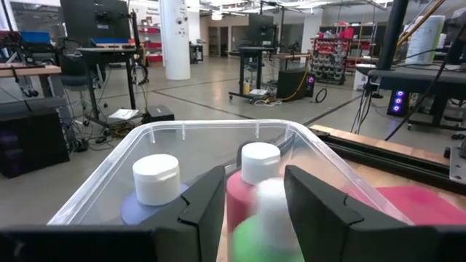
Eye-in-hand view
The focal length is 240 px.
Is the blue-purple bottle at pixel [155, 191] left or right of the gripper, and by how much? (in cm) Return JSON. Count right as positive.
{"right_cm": -5.6}

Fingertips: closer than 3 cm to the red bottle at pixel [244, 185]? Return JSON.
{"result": false}

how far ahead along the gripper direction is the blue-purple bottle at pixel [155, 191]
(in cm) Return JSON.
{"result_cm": 2.0}

